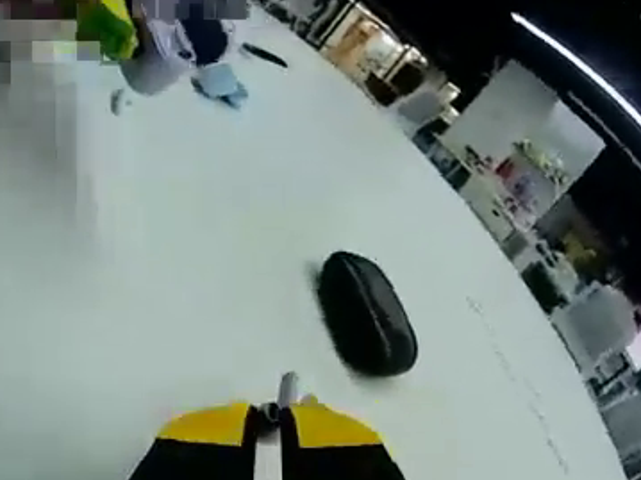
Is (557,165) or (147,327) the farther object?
(557,165)

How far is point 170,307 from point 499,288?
0.641 m

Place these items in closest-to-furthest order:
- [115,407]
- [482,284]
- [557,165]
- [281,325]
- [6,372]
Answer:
1. [6,372]
2. [115,407]
3. [281,325]
4. [482,284]
5. [557,165]

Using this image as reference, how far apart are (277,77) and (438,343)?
0.496 meters

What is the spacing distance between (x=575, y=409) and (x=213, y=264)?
28.74 inches

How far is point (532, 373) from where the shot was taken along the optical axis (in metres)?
0.480

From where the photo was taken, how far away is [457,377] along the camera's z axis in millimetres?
306

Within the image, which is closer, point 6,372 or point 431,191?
point 6,372

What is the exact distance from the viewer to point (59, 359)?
0.353 ft

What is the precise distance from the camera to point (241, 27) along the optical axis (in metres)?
0.774

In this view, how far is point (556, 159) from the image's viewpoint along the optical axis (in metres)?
3.372

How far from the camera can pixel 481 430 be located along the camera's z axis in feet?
0.893

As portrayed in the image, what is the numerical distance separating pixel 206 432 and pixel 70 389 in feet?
0.199

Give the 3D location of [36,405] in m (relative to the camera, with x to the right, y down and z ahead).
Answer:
(-0.092, 0.057, 0.090)

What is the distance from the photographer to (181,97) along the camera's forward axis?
0.311 meters

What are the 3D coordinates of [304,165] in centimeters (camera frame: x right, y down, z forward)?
(-1.6, -7.8, 39.0)

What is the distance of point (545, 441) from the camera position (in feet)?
1.162
